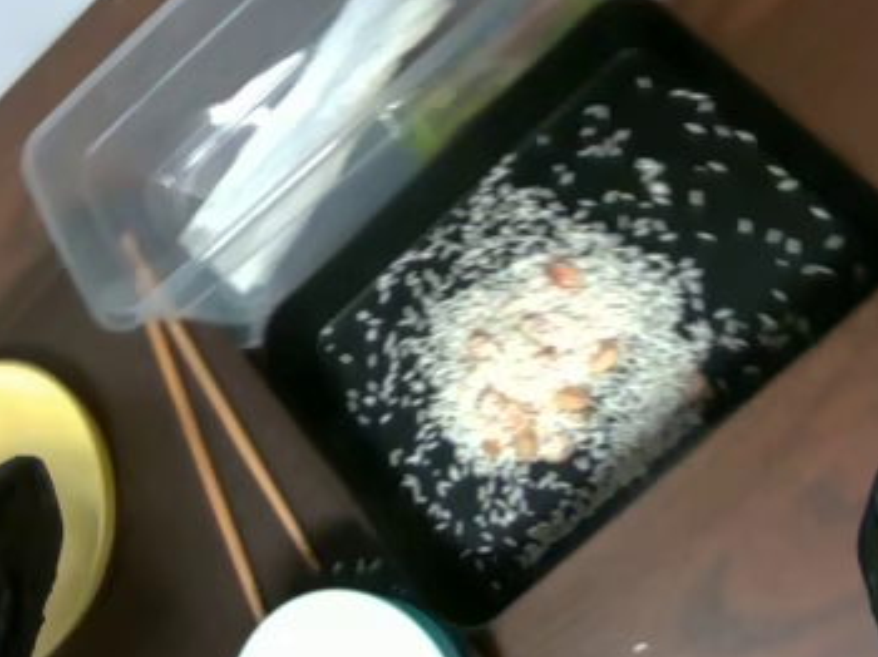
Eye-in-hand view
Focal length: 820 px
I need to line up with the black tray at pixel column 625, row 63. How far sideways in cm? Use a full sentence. Lining my fingers up with the black tray takes a sideways move of 9.1 cm to the right.
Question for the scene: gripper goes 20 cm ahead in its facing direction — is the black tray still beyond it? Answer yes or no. yes
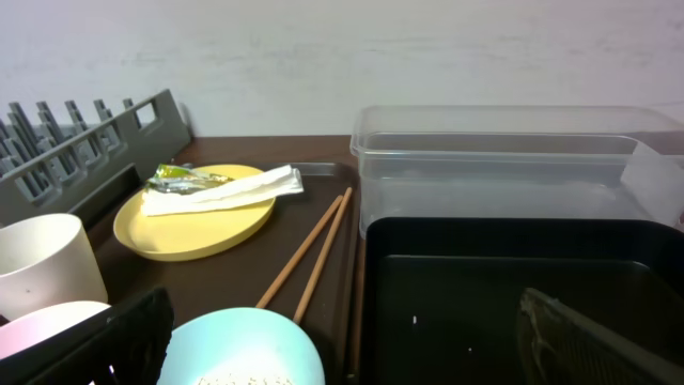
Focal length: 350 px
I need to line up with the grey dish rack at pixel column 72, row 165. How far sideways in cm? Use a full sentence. Lining my fingers up with the grey dish rack takes a sideways move of 31.0 cm to the left.
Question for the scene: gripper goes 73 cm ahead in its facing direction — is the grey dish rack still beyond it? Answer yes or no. no
